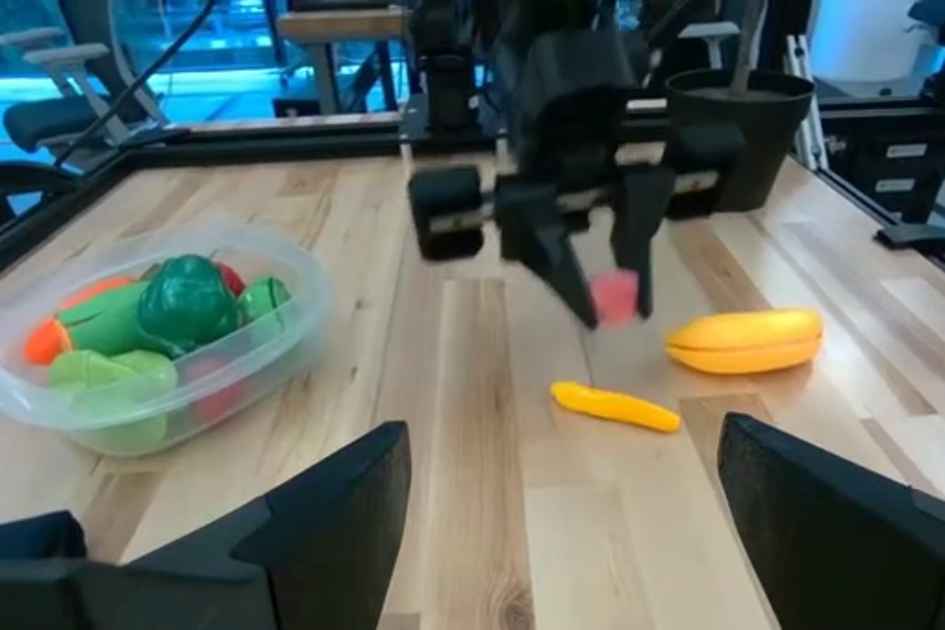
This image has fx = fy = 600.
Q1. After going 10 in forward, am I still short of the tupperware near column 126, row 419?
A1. no

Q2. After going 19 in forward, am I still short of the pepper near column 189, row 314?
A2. no

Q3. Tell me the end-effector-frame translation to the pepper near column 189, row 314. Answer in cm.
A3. The TCP reaches the pepper near column 189, row 314 after a tool-frame translation of 17.0 cm left, 3.5 cm down and 18.9 cm forward.

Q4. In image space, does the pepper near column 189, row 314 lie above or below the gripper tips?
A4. The pepper near column 189, row 314 appears above the gripper tips in the photo.

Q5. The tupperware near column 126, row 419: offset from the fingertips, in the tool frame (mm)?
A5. The gripper should go 185 mm left, 72 mm down and 147 mm forward.

